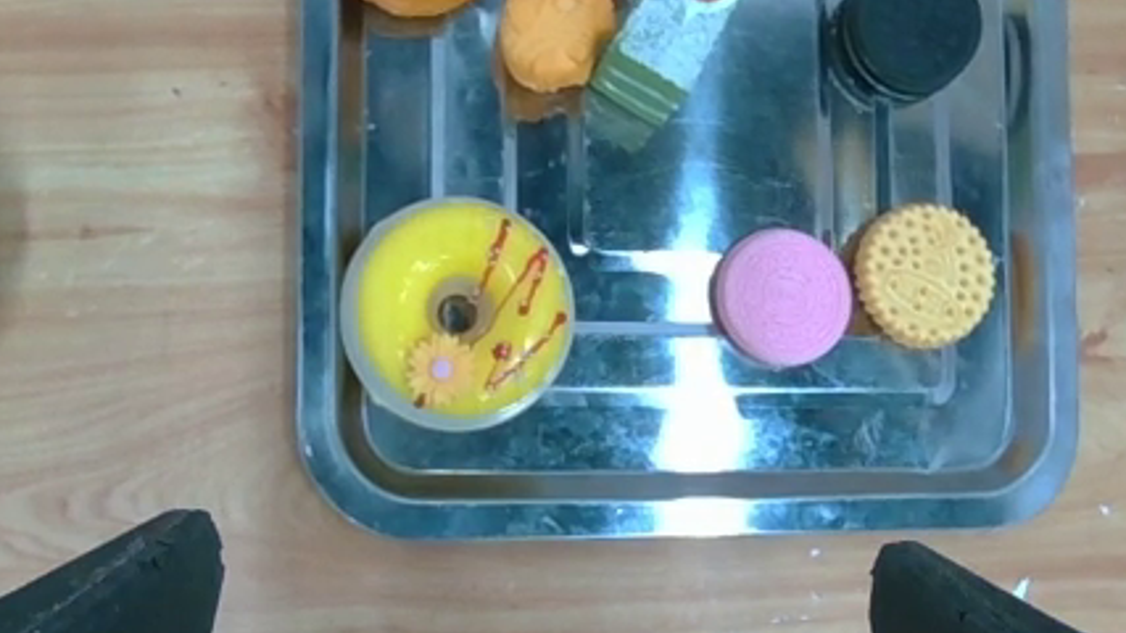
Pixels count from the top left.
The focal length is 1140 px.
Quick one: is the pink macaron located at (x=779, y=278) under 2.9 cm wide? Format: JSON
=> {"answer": false}
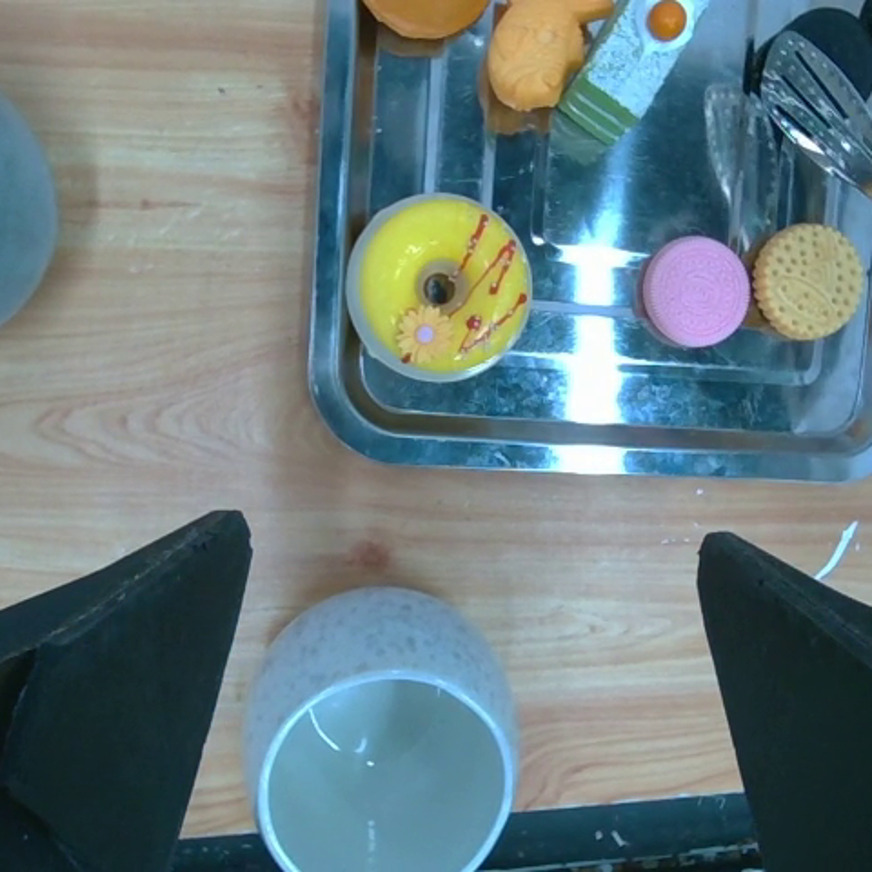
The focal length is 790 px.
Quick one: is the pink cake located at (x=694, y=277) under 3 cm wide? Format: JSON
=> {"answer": false}
